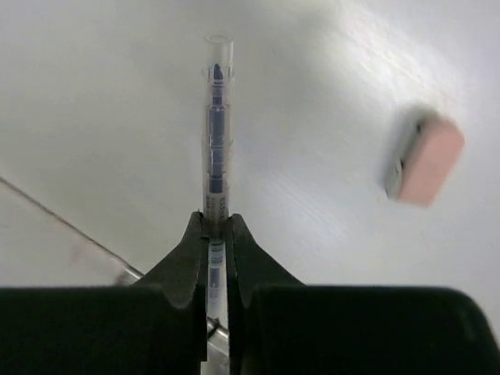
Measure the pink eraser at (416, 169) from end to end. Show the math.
Actual span ≈ 6.0 cm
Edges: (398, 200), (447, 118)
Span in pixels = sqrt((447 - 398)^2 + (200 - 118)^2) = 96 px
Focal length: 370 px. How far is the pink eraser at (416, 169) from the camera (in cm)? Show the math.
Depth = focal length * actual span / span in pixels = 370 * 6.0 / 96 = 23.1 cm
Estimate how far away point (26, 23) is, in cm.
28.6
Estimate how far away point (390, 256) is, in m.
0.294
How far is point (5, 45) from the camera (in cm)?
29.6
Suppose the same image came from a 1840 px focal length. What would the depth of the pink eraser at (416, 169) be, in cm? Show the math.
Depth = focal length * actual span / span in pixels = 1840 * 6.0 / 96 = 115.0 cm
